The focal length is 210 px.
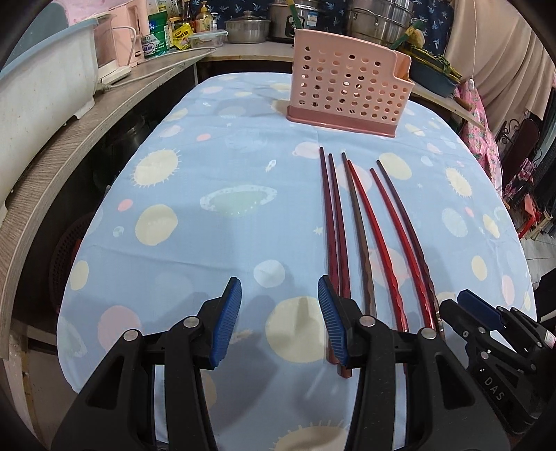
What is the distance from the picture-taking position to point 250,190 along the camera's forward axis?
0.21m

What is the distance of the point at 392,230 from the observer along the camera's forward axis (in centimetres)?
19.7

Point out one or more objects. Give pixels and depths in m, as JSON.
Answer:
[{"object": "pink perforated utensil holder", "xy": [347, 90], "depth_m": 0.245}, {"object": "tabletop", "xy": [208, 166], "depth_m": 0.231}]

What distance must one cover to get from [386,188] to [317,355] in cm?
19.7

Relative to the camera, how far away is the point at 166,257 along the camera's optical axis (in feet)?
0.55

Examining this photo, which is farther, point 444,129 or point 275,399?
point 444,129

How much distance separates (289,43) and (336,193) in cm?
84.3

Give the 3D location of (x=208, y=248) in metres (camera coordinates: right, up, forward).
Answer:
(-0.060, -0.021, 0.175)

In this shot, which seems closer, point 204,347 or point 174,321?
point 204,347

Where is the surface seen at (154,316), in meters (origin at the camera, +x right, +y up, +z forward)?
(-0.099, -0.073, 0.138)

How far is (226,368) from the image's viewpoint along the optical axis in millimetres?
122

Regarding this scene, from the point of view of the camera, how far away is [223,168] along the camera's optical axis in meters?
0.23

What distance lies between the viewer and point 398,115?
0.27 m

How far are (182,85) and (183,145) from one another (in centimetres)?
40.5

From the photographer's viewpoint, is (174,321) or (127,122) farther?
(127,122)

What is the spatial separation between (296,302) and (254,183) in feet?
0.42

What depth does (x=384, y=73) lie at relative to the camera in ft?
0.70

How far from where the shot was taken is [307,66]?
0.23 meters
